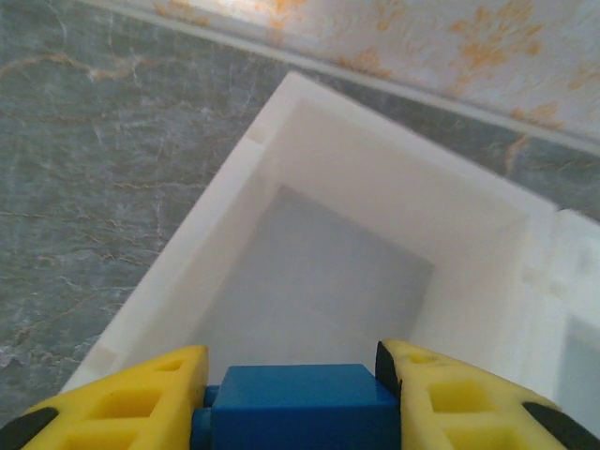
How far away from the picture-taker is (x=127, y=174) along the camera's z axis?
20.7cm

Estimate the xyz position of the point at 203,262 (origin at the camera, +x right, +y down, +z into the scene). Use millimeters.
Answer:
(-32, 13, 130)

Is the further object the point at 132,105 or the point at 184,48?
the point at 184,48

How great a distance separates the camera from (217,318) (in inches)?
7.23

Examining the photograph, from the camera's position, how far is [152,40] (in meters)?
0.24

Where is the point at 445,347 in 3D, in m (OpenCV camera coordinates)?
(0.061, 0.050, 0.150)

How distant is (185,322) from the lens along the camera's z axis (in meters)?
0.15

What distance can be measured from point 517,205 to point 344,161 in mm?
72

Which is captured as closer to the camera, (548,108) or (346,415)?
(346,415)

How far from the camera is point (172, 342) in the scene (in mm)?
145

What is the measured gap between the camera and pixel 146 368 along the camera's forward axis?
77 millimetres

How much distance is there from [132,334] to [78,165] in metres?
0.14

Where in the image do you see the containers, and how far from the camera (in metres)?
(544, 234), 0.137 metres

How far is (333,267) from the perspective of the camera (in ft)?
0.66

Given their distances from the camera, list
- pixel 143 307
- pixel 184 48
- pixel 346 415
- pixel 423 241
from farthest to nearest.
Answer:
pixel 184 48 → pixel 423 241 → pixel 143 307 → pixel 346 415

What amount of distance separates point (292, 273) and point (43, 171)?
0.15 meters

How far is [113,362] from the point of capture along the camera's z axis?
10.3 cm

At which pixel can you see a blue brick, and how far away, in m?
(298, 412), 0.062 m

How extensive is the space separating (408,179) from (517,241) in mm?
48
